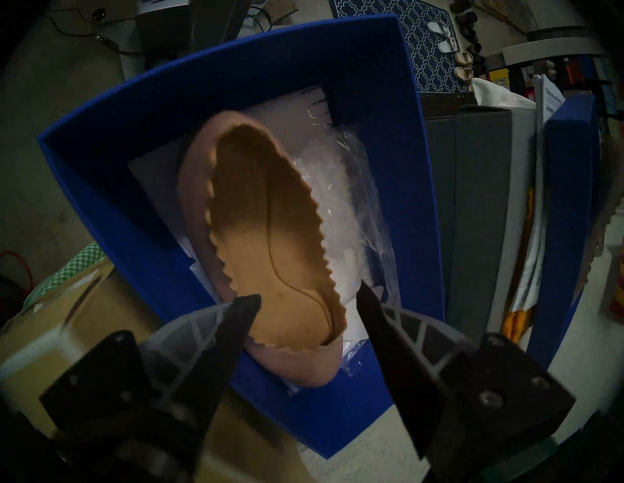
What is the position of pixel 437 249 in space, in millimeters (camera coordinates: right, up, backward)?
(99, -9, -176)

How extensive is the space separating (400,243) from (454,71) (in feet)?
6.93

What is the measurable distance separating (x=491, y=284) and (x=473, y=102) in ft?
6.08

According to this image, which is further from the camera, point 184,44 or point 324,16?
point 324,16

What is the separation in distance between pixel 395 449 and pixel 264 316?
0.27 m

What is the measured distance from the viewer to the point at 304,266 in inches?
7.74

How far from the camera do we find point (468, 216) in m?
0.19

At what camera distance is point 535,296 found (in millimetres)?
204

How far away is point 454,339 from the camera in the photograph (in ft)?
0.23

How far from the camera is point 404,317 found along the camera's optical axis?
0.300ft

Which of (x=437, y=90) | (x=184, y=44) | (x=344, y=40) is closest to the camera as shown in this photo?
(x=344, y=40)

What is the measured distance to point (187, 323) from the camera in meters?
0.09

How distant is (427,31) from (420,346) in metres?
2.11

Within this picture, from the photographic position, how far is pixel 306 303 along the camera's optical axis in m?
0.20

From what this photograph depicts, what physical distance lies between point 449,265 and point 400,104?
0.528ft

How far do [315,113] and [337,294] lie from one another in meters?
0.15

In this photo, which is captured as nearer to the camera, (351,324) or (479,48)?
(351,324)

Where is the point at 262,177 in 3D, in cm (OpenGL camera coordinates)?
(-3.2, 4.2, -16.5)

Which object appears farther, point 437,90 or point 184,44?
point 437,90

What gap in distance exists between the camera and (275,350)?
188mm

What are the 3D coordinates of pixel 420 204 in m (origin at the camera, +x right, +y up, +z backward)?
(0.082, 0.024, -0.170)

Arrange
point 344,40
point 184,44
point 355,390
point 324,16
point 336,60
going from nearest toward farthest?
point 344,40, point 336,60, point 355,390, point 184,44, point 324,16

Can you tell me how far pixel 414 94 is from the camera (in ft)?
0.42
